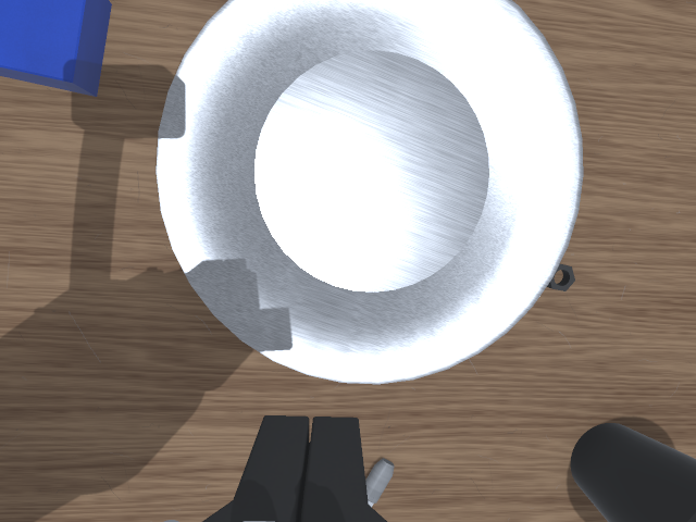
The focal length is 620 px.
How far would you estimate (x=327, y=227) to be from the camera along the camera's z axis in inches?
14.43

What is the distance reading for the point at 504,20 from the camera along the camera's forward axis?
35.4cm

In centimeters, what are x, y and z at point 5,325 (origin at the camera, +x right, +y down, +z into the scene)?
(-19.1, 3.6, 34.9)

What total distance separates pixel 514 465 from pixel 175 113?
30.2 centimetres

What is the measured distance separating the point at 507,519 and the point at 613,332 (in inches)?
5.58

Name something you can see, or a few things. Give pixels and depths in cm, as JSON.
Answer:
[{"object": "plug", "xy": [378, 480], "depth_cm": 38.4}, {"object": "plate", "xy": [370, 178], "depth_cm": 36.7}, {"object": "cup", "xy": [662, 483], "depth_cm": 33.0}, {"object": "block", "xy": [38, 40], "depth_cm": 28.8}]

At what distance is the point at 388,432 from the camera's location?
0.392 meters

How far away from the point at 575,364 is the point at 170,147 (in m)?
0.285

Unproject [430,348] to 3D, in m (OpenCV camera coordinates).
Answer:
(0.049, 0.052, 0.372)

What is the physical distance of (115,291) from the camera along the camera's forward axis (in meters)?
0.356

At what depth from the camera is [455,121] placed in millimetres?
371

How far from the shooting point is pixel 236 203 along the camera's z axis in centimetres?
35.3

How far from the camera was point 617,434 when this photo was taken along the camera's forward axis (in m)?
0.394

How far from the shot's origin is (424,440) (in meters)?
0.397

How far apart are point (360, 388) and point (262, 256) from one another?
103 mm
